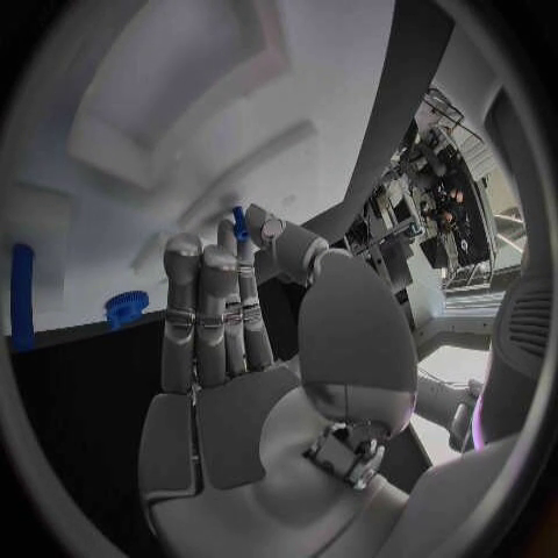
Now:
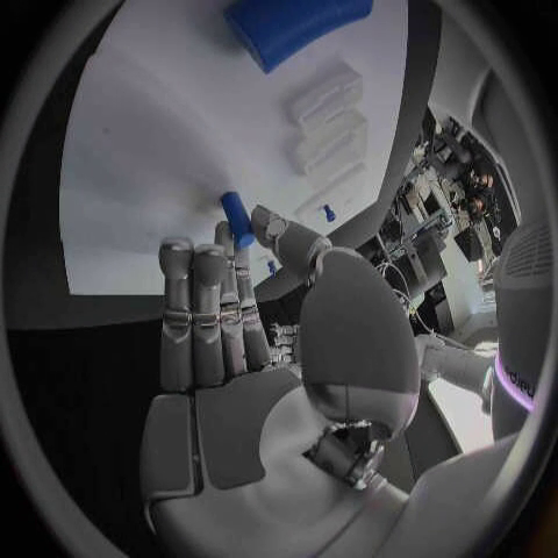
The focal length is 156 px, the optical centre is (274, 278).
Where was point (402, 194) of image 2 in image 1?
[373, 197]
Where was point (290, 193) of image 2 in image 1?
[149, 191]
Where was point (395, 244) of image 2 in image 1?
[361, 248]
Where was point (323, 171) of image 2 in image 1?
[207, 137]
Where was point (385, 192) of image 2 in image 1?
[354, 193]
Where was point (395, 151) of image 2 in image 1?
[378, 126]
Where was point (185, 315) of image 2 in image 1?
moved
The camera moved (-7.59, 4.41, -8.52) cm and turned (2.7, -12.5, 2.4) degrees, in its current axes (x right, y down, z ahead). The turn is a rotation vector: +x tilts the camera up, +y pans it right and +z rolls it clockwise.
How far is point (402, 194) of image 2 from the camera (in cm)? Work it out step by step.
Match in image 1: (373, 197)
Lens distortion: too large to triangulate
Estimated depth ≈ 94.5 cm
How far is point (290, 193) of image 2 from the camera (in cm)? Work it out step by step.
Match in image 1: (149, 191)
Lens distortion: too large to triangulate
Estimated depth ≈ 17.0 cm
